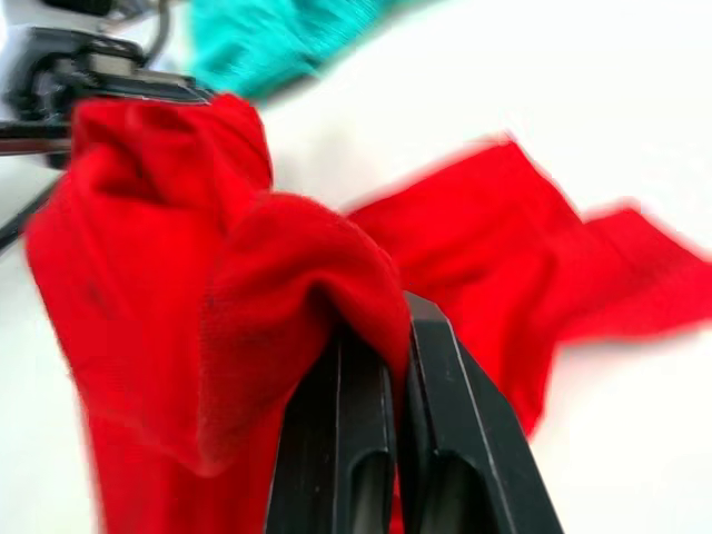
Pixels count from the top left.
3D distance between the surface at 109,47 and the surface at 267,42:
15.1 cm
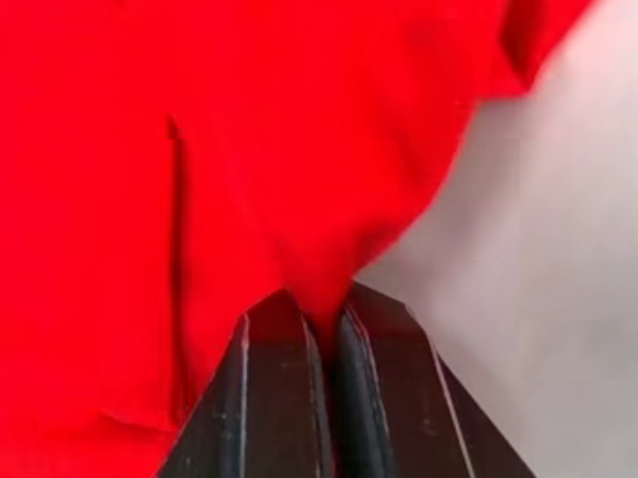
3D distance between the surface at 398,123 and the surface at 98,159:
5.7 cm
